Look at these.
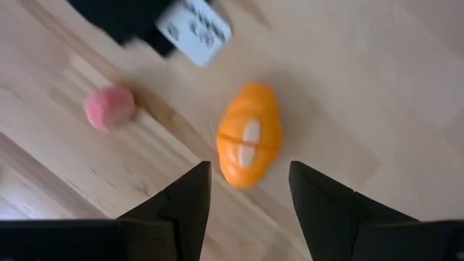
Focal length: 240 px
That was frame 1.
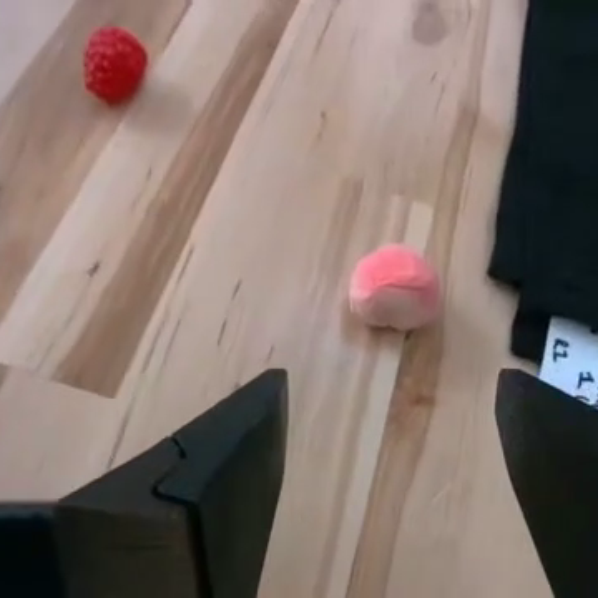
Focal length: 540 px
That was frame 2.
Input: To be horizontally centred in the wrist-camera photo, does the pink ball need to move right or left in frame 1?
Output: right
